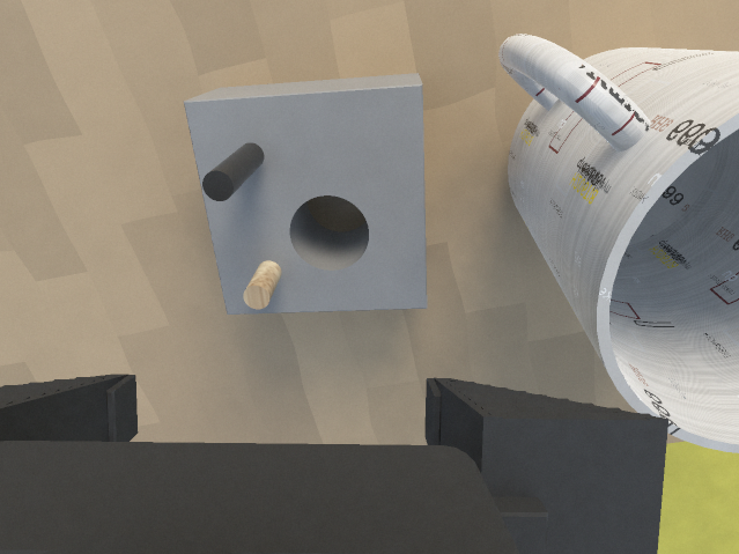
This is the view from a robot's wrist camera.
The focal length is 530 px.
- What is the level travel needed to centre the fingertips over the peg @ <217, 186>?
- Roughly 6 cm
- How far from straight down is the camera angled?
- Roughly 26 deg
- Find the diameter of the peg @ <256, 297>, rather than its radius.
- Roughly 1 cm
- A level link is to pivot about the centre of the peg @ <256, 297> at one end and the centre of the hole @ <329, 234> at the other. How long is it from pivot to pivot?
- Roughly 3 cm
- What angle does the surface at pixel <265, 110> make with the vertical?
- Roughly 90 deg
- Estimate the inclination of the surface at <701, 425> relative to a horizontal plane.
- Roughly 89 deg
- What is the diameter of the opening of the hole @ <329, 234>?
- Roughly 3 cm
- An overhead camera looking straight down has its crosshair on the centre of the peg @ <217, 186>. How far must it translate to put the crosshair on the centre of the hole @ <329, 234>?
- Roughly 4 cm
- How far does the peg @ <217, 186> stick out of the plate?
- Roughly 4 cm
